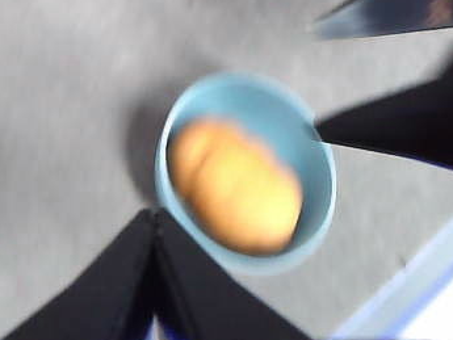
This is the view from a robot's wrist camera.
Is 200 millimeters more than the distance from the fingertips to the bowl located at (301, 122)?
No.
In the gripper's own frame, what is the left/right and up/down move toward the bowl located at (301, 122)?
Right by 98 millimeters; down by 77 millimeters.
